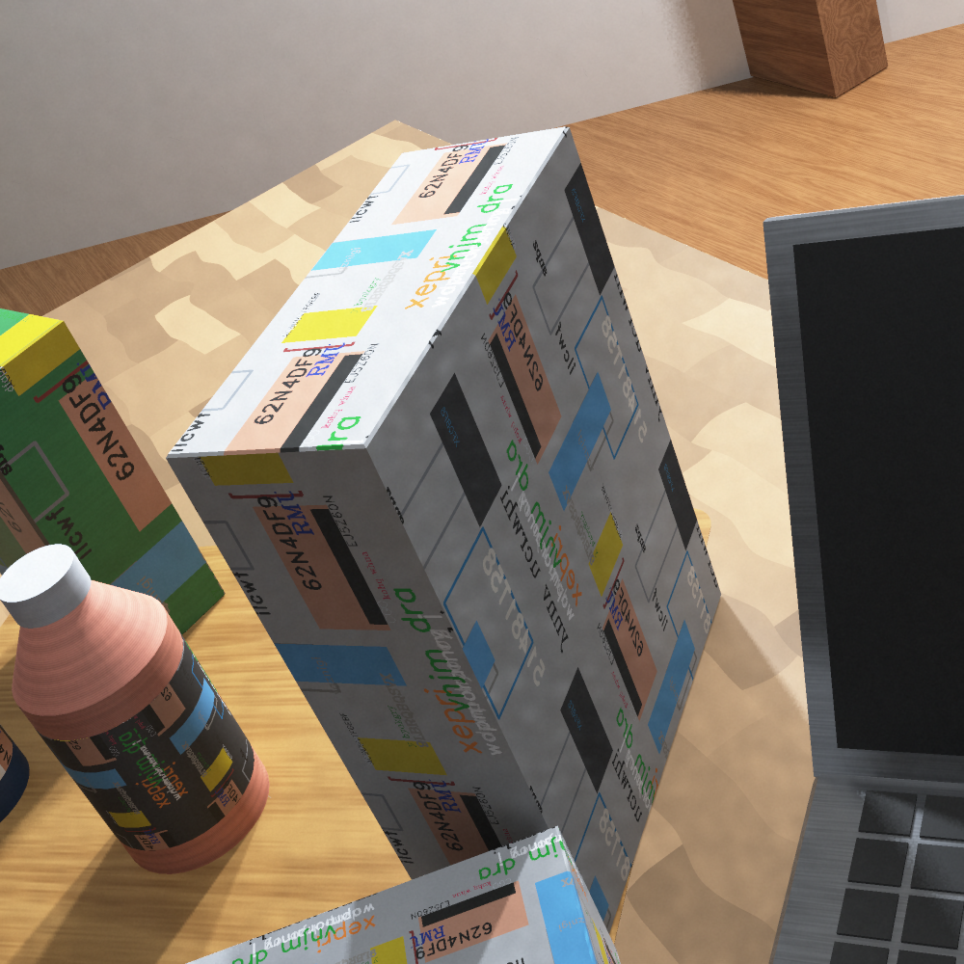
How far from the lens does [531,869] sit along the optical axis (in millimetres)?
420

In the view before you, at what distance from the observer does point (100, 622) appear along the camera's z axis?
0.514m

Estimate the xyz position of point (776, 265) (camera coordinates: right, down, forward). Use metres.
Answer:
(0.092, -0.068, 0.449)

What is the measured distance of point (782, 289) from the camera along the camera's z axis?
0.450 metres

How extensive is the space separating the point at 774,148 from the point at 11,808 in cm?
208.7

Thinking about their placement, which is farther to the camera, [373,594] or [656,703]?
[656,703]

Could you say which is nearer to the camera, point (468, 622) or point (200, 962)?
point (468, 622)

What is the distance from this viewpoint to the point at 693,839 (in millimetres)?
492

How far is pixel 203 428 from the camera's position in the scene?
0.386 meters

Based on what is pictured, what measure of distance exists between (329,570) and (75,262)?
2.931 meters

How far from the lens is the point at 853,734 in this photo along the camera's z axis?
1.547 feet

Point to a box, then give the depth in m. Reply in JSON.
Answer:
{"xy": [468, 513], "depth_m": 0.396}

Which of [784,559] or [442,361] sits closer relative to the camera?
[442,361]

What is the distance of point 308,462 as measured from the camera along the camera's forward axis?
0.363m

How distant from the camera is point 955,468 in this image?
437 millimetres

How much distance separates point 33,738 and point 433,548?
1.168 feet

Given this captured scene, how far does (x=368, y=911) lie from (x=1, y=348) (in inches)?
12.08

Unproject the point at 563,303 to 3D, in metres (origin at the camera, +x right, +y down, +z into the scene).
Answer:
(0.026, -0.057, 0.456)
